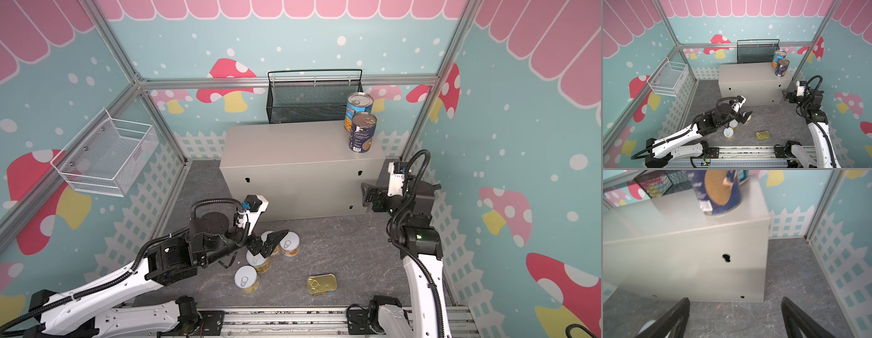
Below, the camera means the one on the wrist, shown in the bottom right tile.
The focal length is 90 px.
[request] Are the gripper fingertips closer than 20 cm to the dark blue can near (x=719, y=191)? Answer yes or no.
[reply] yes
